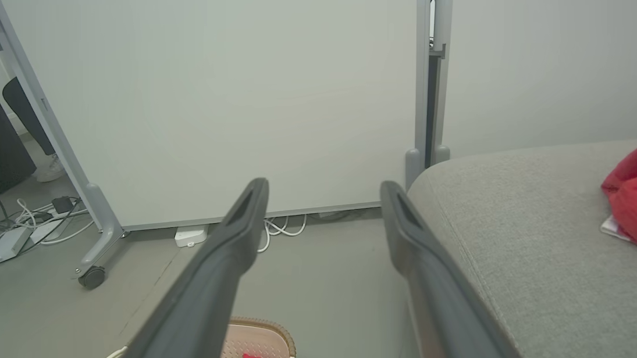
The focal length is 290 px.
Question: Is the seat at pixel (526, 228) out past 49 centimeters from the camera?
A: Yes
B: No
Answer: B

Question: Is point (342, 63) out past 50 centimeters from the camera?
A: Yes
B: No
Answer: A

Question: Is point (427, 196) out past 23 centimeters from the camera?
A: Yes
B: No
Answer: A

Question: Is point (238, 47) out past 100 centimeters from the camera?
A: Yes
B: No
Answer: B

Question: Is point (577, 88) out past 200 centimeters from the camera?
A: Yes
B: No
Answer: B

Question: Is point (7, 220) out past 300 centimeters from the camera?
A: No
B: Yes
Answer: A

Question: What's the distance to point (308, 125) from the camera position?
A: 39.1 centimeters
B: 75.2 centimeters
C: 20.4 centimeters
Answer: B

